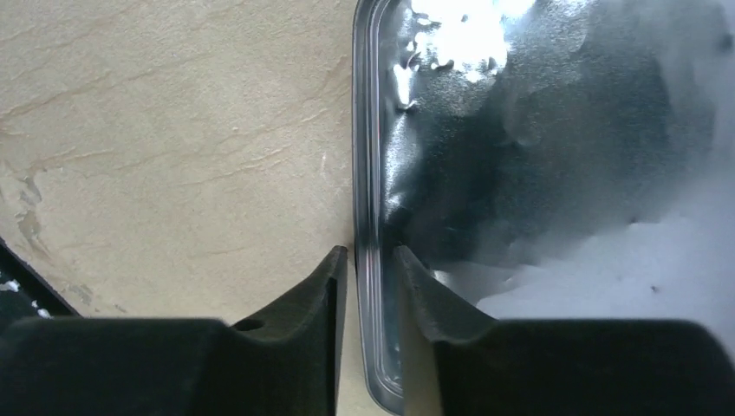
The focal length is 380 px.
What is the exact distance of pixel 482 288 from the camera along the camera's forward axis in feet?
0.50

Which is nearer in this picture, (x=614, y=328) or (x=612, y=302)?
(x=614, y=328)

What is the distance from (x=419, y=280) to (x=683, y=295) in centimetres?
11.3

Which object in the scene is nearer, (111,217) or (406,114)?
(406,114)

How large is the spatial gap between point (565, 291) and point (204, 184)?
0.15 metres

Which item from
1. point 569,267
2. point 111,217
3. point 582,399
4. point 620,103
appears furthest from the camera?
point 111,217

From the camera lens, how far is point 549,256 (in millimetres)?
142

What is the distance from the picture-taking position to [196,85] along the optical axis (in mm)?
138

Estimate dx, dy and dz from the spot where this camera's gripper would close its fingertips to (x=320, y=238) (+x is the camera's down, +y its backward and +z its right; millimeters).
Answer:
(-5, -7, -21)

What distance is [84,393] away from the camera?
0.03 metres

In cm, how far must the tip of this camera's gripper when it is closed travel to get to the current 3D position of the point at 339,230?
1.6

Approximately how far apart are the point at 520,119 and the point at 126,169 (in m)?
0.16

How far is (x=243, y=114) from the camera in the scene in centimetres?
14.0

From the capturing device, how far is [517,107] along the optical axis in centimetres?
12.4

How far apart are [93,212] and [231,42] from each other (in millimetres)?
102

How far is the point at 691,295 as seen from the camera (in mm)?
141

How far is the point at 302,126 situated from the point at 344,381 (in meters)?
0.12

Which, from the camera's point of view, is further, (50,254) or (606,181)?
(50,254)

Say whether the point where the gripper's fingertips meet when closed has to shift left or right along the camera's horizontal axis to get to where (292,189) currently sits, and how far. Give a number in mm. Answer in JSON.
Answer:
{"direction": "left", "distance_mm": 31}

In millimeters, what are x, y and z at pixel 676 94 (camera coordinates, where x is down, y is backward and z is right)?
(-37, -116, 94)

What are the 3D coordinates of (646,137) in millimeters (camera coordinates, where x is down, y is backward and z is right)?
(-25, -122, 89)

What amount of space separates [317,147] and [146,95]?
6.9 cm

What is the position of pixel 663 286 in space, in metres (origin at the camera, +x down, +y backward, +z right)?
(0.027, -0.141, 0.110)

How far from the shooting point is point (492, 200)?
0.14 m

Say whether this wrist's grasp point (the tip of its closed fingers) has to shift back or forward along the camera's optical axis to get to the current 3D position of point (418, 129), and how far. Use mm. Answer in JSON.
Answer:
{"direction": "back", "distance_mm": 18}

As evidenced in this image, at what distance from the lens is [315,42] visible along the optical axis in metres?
0.13

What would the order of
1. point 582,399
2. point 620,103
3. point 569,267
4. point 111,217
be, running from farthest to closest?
point 111,217 > point 569,267 > point 620,103 > point 582,399
